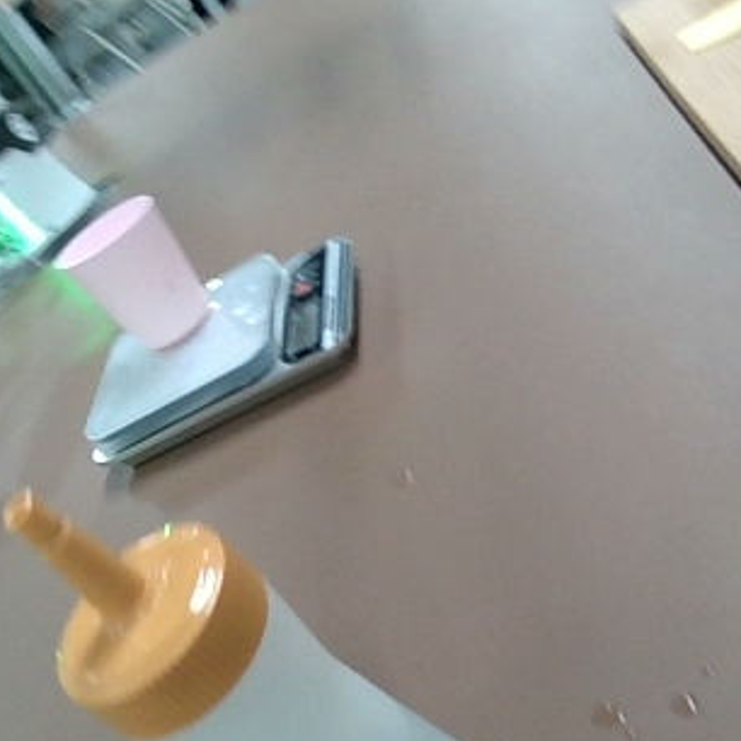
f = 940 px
To slide the pink cup toward the centre of the photo, which side of it should you push on, left or right? Return JSON.
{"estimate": "left"}

In a list sorted by increasing x-coordinate, would an object exactly at the image centre come before or after the pink cup? Return JSON.
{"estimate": "after"}

Does the small translucent whitish squeeze bottle at <185, 650> miss out on being the less distant of it and the pink cup from the lens? Return JSON.
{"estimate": "no"}

If pixel size alone were used to judge real size, would that method overestimate or underestimate the pink cup relative to the small translucent whitish squeeze bottle at <185, 650>? Return JSON.
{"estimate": "underestimate"}

For someone standing behind the camera and looking the same way, is the small translucent whitish squeeze bottle at <185, 650> to their left or right? Return JSON.
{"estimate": "left"}

